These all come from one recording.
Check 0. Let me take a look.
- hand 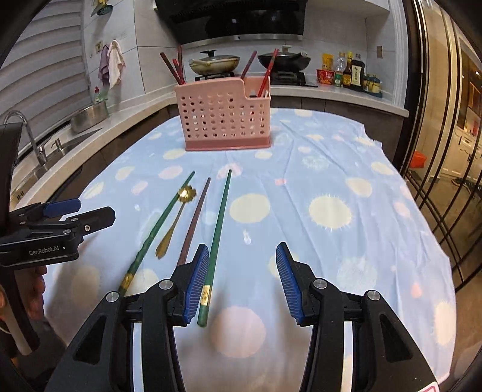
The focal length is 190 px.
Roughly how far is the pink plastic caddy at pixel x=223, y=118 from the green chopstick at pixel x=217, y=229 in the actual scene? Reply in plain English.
Estimated: 22.4 cm.
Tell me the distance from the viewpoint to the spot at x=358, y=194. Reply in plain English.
24.9 cm, roughly.
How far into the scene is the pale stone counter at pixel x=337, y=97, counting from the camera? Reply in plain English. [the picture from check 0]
Roughly 70.2 cm.
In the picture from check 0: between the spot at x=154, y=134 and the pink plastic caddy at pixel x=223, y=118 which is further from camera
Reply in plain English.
That would be the spot at x=154, y=134.
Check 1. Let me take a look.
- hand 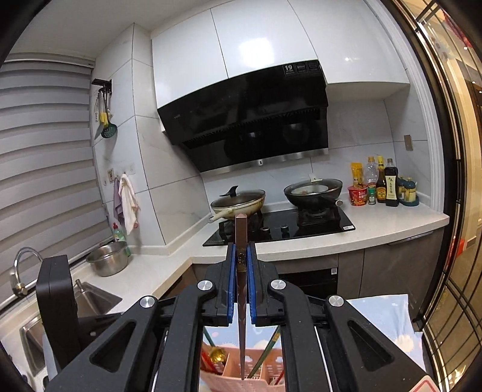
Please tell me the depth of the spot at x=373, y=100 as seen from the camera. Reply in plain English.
Around 90.7 cm.
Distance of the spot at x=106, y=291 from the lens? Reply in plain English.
59.3 cm or so.
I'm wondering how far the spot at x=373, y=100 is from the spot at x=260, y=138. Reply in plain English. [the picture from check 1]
88.4 cm
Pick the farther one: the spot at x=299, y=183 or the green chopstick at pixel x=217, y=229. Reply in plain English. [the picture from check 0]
The spot at x=299, y=183 is further.
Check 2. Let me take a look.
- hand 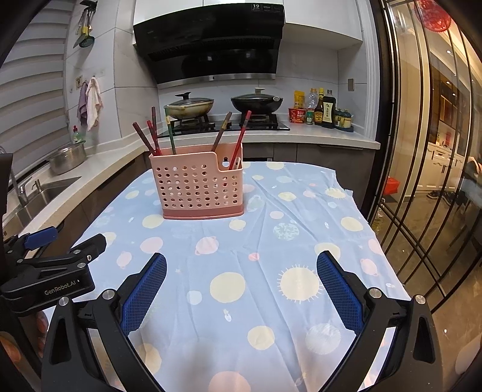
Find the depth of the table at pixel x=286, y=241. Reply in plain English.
33.2 cm from the camera.
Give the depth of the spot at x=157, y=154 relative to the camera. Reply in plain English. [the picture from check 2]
The depth is 36.3 cm.
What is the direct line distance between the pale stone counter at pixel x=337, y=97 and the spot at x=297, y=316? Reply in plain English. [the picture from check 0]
The distance is about 94.3 cm.
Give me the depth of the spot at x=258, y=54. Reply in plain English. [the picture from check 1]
70.6 cm from the camera.
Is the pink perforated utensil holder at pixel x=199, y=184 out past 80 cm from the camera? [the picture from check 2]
No.
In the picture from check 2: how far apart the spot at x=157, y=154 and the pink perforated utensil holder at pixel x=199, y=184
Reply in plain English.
About 11.9 cm apart.
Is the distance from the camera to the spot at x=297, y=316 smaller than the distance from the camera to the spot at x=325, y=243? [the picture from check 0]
Yes.
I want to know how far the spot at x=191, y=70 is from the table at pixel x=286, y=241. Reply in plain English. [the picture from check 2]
I get 131.5 cm.
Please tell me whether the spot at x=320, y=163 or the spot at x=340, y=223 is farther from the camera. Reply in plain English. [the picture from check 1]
The spot at x=320, y=163 is deeper.
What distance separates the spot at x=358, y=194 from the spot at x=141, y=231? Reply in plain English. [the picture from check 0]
It comes to 31.8 cm.
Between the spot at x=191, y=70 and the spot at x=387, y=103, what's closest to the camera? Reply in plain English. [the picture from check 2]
The spot at x=387, y=103.
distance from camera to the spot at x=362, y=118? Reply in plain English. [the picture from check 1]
That's 97.7 cm.
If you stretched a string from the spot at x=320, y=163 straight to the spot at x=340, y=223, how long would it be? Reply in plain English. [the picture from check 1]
My estimate is 48.8 cm.
